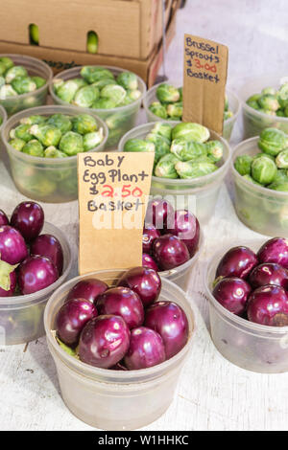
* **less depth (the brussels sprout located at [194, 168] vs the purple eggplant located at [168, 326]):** The purple eggplant.
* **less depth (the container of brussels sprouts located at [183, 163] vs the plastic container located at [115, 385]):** The plastic container.
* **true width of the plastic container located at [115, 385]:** 11.6cm.
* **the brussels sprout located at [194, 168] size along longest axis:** 4.5cm.
